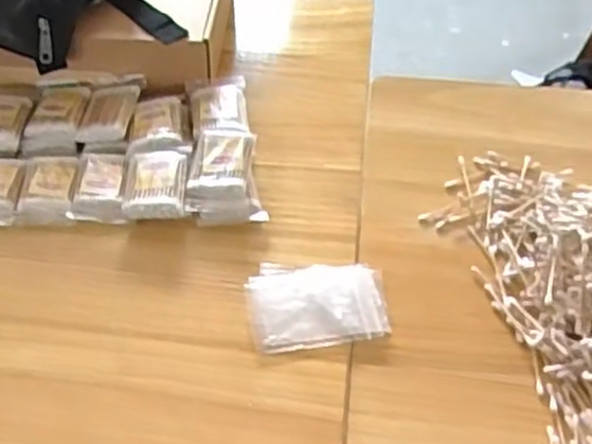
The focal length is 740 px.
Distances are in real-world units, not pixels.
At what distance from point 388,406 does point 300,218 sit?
0.678ft

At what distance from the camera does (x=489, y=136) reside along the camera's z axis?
0.824 metres

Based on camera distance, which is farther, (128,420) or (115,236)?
(115,236)

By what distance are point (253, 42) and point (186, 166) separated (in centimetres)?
101.6

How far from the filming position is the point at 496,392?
603 millimetres

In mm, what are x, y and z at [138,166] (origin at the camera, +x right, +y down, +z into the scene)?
(-154, -54, 707)

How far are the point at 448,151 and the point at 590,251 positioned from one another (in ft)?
0.670

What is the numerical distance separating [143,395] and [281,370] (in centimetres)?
11.3

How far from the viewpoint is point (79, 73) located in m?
0.808

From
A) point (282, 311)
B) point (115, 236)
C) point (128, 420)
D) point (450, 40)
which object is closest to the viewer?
point (128, 420)

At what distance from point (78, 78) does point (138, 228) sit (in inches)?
8.51

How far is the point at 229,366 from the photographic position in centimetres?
59.9

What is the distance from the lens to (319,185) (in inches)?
29.47

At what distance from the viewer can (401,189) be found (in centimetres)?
75.8

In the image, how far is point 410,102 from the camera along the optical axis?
861mm

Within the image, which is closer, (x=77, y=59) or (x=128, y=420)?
(x=128, y=420)

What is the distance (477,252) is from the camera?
698 millimetres

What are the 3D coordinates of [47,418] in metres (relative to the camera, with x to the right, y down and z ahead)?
(-0.194, 0.153, 0.551)

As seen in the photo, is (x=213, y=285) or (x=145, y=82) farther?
(x=145, y=82)

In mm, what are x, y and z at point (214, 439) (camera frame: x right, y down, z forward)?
(-62, 164, 550)

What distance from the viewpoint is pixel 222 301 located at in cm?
64.4

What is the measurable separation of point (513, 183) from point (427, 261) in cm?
12.2

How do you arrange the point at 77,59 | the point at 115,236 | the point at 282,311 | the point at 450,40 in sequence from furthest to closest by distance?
the point at 450,40 → the point at 77,59 → the point at 115,236 → the point at 282,311
